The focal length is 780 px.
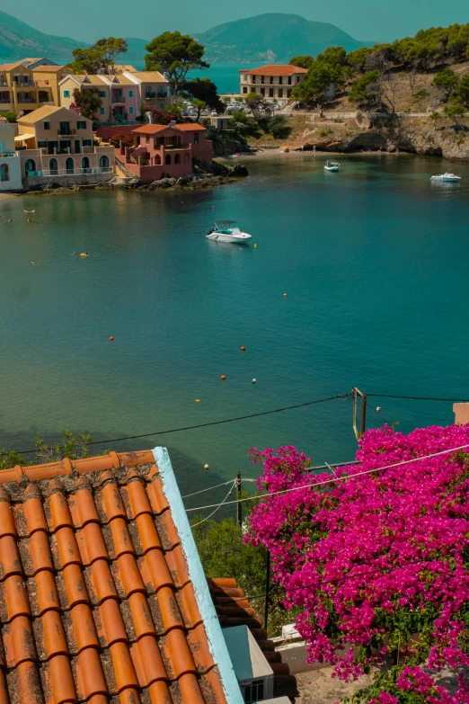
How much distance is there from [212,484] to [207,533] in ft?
24.0

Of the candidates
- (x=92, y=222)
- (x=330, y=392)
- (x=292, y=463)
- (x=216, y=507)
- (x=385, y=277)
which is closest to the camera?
(x=292, y=463)

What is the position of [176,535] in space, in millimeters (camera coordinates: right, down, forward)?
(-487, 1541, 6559)

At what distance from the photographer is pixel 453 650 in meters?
10.7

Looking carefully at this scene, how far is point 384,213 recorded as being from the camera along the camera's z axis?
75.2 meters

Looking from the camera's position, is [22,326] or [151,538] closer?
[151,538]

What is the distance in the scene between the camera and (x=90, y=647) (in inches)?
228

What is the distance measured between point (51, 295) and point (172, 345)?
495 inches

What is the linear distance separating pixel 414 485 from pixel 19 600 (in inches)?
351

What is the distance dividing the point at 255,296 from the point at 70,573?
44956 millimetres

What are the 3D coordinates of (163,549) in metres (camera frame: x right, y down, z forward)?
(-0.60, 1.65, 6.50)

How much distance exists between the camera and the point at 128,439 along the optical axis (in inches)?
1188

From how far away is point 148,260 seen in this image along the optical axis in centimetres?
5900

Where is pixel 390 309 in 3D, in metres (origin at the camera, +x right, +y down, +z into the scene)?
(9.59, -2.60, 48.00)

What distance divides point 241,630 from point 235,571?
8534mm

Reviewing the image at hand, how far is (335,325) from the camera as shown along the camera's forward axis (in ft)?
147

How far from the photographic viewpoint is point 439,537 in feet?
39.0

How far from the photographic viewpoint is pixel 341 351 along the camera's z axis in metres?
40.5

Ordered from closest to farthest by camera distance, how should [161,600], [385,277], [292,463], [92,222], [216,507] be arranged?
[161,600], [292,463], [216,507], [385,277], [92,222]

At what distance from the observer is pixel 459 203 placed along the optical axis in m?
79.4

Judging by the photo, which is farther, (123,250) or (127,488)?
(123,250)

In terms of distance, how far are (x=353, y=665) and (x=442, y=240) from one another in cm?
5721

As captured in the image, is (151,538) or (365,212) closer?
(151,538)
